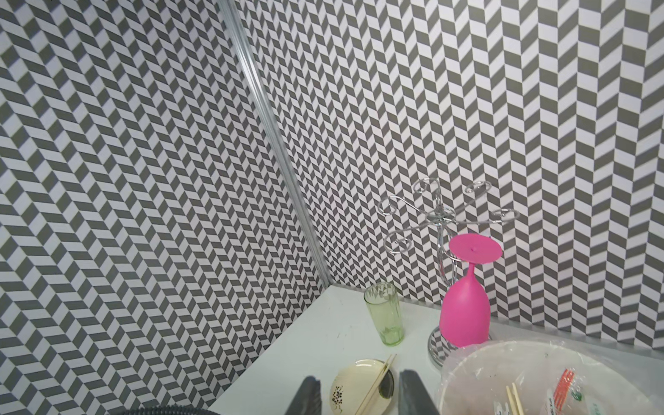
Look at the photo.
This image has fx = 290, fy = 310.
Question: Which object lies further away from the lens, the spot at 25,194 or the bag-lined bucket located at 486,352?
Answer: The spot at 25,194 lies farther out.

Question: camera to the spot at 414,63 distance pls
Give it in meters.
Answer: The camera is 0.552 meters from the spot at 414,63.

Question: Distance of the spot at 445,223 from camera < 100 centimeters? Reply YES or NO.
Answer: YES

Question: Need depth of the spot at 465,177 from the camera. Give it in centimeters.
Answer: The camera is 57.6 centimeters from the spot at 465,177.

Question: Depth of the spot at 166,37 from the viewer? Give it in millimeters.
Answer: I'd say 692 millimeters.

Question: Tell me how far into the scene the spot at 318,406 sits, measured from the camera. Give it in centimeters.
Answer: Looks like 8.8 centimeters.

